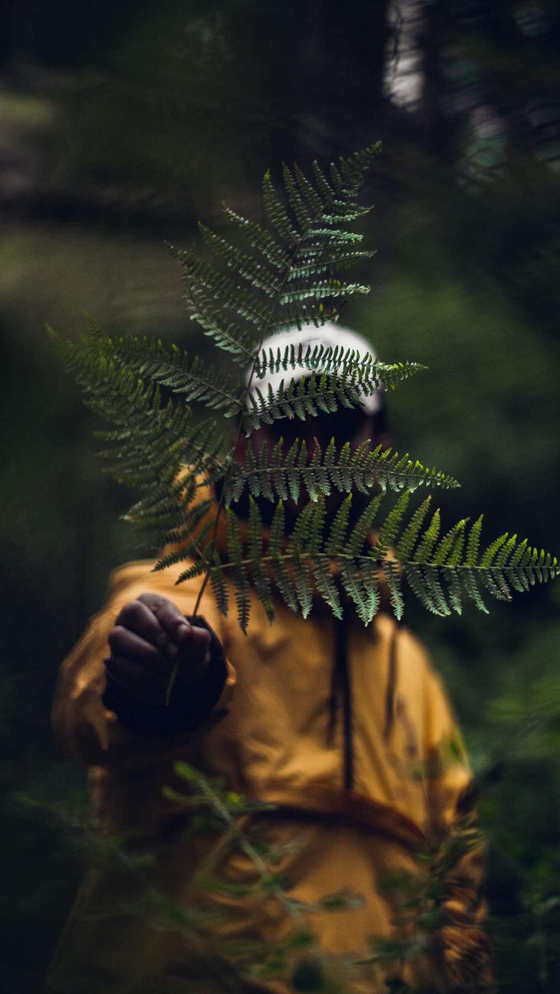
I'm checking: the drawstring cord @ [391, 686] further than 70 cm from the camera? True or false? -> True.
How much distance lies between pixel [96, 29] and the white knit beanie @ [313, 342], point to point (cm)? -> In the real scene, pixel [96, 29] and the white knit beanie @ [313, 342] are separated by 122.8 cm, point to point.
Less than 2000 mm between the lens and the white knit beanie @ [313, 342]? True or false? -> True.
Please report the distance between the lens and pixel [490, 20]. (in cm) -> Pixel [490, 20] lies at roughly 192.8 cm from the camera.
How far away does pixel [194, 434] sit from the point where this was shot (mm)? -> In this image, the depth of pixel [194, 434] is roughly 705 mm.
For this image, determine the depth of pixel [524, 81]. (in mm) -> Along the camera's viewing axis, pixel [524, 81] is 1926 mm out.
